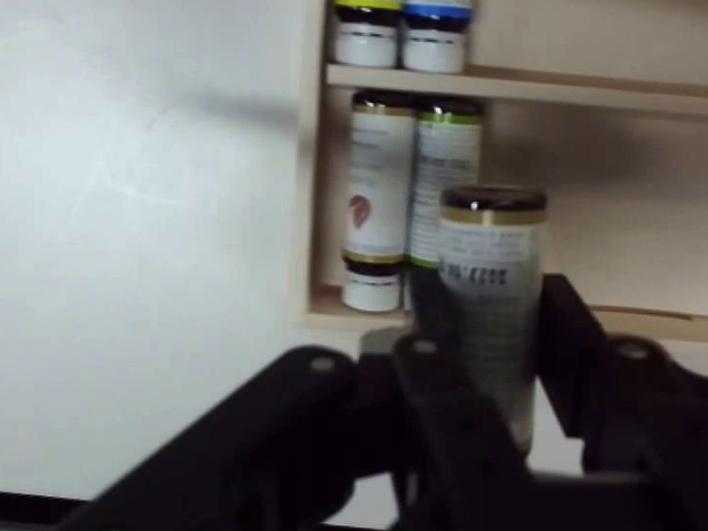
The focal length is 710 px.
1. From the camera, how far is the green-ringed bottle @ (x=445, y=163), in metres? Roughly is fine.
The green-ringed bottle @ (x=445, y=163) sits about 0.25 m away.
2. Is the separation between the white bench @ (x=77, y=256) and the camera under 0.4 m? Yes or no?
yes
